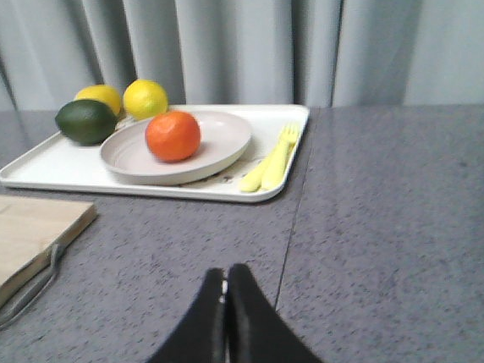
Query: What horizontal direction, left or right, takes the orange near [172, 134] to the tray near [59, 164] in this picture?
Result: Left.
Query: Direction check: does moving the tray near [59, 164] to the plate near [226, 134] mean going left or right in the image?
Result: Right.
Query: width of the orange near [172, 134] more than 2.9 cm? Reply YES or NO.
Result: YES.
